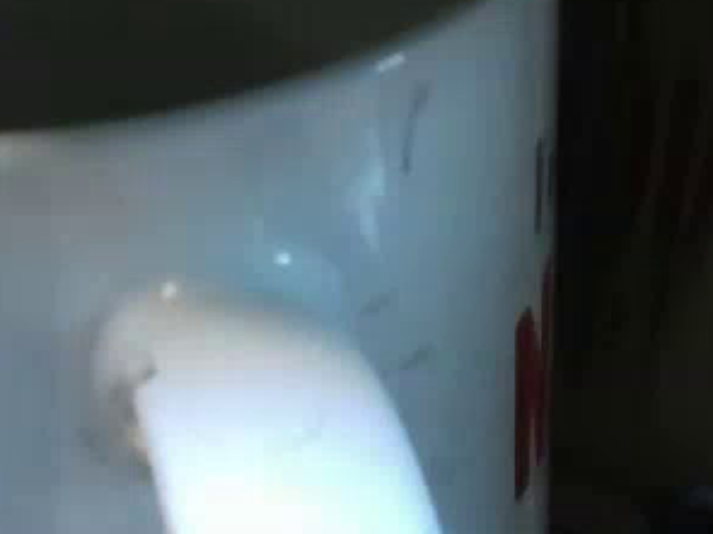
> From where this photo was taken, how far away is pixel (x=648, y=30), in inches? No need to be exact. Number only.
6
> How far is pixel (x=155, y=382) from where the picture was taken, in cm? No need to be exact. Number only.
10
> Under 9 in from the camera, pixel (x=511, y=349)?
yes
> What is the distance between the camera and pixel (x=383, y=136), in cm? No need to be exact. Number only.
11
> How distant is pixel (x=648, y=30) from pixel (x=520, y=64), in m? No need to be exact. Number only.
0.03
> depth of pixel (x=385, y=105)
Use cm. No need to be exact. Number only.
11
